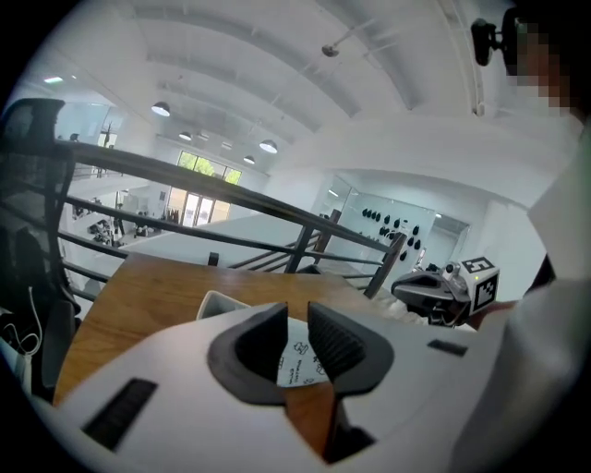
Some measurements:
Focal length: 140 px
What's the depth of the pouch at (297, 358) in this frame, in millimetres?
Around 219 millimetres.
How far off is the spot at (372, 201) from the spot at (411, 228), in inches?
Around 58.7 inches.
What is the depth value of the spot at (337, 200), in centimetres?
Around 439.1 centimetres.
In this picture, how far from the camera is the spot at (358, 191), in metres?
Around 4.420 metres.
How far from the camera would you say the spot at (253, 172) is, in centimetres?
Around 607.4 centimetres.
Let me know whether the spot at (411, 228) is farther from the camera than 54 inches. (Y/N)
Y.
